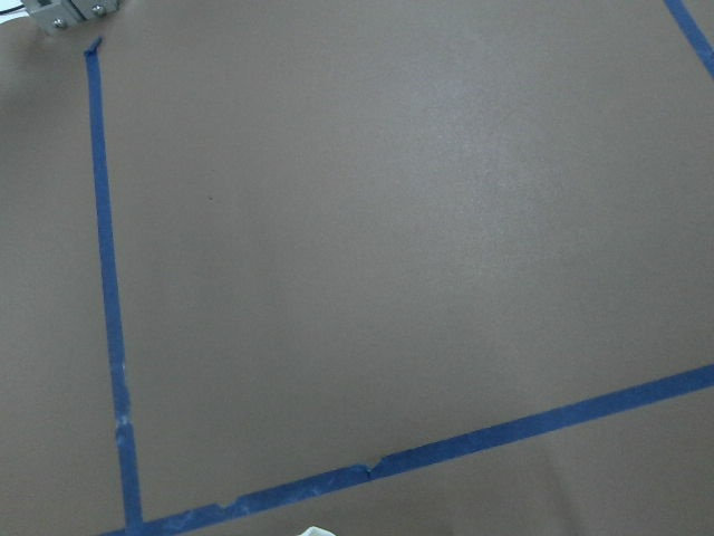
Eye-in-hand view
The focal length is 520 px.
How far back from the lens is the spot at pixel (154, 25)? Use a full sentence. In this image, the depth of the spot at pixel (154, 25) is roughly 15.7 in.
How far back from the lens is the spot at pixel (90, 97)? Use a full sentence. In this image, the depth of the spot at pixel (90, 97) is roughly 15.1 in.
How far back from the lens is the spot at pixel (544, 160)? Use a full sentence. In this image, the depth of the spot at pixel (544, 160) is roughly 12.2 in.
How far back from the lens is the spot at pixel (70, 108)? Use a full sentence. In this image, the depth of the spot at pixel (70, 108) is roughly 15.1 in.
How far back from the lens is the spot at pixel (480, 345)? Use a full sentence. In this image, the depth of the spot at pixel (480, 345) is roughly 11.0 in.
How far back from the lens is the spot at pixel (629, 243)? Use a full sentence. In this image, the depth of the spot at pixel (629, 243) is roughly 11.2 in.
